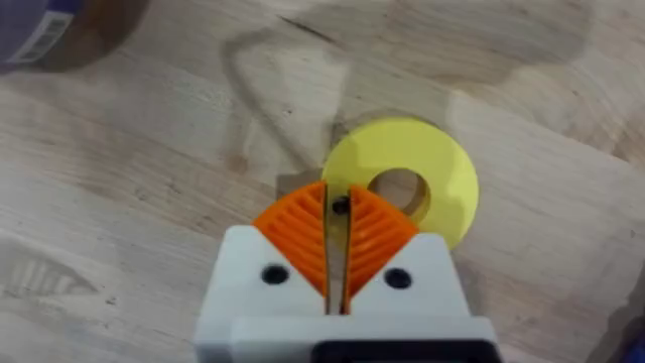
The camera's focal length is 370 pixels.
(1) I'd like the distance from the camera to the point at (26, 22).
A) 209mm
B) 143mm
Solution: B) 143mm
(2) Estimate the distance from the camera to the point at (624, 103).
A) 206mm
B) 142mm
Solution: A) 206mm
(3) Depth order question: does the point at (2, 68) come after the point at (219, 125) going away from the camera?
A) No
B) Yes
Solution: A) No
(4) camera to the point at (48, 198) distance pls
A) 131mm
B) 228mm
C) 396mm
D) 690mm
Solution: B) 228mm
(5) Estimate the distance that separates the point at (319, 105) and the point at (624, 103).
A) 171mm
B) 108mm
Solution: A) 171mm
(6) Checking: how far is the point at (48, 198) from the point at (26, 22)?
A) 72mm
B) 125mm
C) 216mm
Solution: B) 125mm
